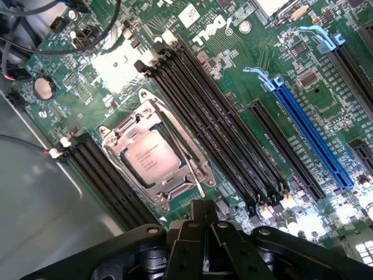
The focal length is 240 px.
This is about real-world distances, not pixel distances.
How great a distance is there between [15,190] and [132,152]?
103mm

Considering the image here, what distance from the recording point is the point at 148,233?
10.0cm

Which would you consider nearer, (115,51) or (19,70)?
(115,51)

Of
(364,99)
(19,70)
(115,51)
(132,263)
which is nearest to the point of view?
(132,263)

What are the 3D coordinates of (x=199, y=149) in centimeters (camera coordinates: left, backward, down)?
(-1.1, -20.7, 0.8)

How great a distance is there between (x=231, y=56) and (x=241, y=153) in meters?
0.075

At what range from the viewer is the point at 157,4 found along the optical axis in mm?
182

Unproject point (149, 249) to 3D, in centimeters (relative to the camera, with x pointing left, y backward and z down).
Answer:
(1.5, -9.7, 4.5)

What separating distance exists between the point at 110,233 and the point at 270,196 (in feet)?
0.558

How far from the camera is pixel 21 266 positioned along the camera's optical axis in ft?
0.578

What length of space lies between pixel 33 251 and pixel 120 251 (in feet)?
0.482

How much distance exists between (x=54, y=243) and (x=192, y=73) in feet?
0.603

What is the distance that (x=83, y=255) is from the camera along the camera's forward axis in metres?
0.083

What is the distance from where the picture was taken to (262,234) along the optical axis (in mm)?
100

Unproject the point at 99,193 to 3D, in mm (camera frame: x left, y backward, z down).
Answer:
(90, -249, 56)

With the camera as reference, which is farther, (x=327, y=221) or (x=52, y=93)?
(x=52, y=93)

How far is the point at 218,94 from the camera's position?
18.5 centimetres

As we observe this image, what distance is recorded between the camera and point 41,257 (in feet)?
0.623

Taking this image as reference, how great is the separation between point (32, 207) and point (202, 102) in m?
0.170

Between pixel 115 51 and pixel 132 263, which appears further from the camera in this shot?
pixel 115 51

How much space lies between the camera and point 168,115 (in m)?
0.205

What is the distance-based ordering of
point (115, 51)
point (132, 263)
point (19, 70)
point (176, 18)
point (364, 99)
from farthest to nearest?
point (19, 70), point (115, 51), point (176, 18), point (364, 99), point (132, 263)

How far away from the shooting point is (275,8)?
0.524 ft
